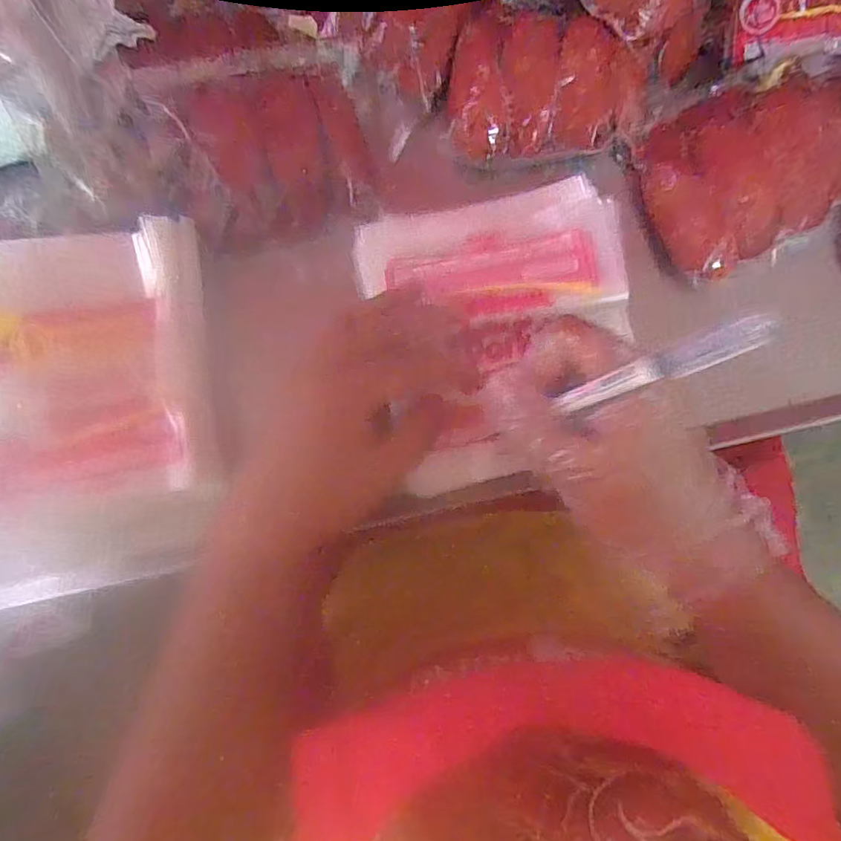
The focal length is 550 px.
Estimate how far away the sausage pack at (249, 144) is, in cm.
36.7
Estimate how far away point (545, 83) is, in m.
0.343
